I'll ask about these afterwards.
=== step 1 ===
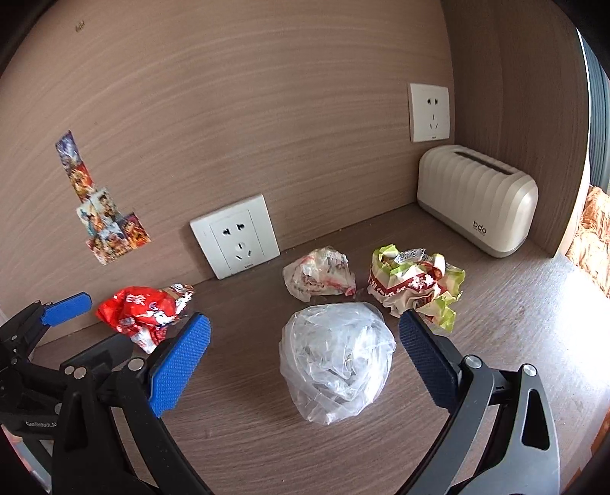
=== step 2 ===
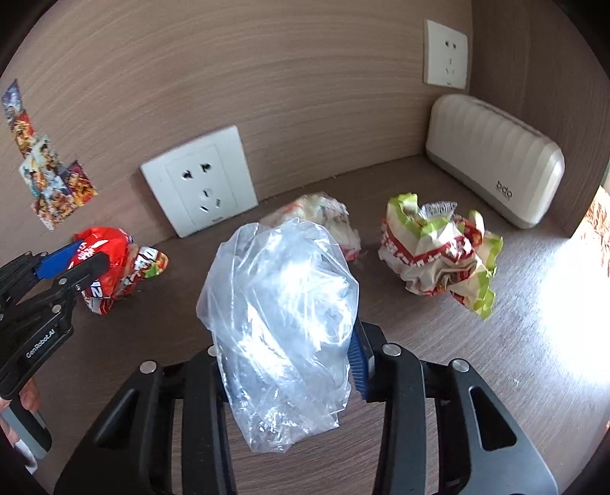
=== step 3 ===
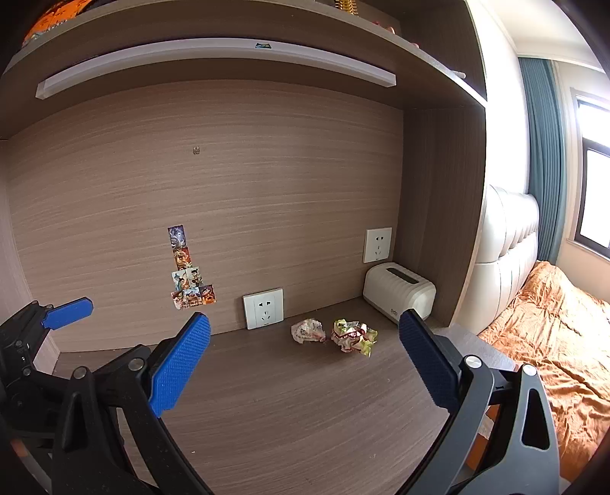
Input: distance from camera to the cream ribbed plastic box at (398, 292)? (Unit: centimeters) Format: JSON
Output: {"estimate_cm": 48}
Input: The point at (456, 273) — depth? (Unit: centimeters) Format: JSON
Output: {"estimate_cm": 44}
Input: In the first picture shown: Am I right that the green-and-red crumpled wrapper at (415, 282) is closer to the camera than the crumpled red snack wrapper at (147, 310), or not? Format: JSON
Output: {"estimate": true}
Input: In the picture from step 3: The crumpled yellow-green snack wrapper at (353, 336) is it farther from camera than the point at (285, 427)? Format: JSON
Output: {"estimate": true}
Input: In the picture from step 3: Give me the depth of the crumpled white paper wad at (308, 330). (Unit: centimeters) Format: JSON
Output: {"estimate_cm": 44}
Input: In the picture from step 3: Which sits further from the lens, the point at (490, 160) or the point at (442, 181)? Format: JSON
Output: {"estimate": "point at (442, 181)"}
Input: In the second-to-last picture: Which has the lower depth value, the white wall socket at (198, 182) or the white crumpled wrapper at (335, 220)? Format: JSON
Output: {"estimate": "white crumpled wrapper"}
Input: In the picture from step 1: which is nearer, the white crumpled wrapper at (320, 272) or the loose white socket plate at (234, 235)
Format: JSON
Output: {"estimate": "white crumpled wrapper"}
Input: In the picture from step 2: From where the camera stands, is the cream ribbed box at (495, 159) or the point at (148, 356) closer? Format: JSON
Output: {"estimate": "point at (148, 356)"}
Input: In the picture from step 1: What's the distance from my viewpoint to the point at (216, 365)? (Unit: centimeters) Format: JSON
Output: {"estimate_cm": 19}
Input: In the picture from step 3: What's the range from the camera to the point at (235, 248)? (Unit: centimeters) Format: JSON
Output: {"estimate_cm": 42}
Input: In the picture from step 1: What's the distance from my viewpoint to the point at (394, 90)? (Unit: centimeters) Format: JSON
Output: {"estimate_cm": 23}
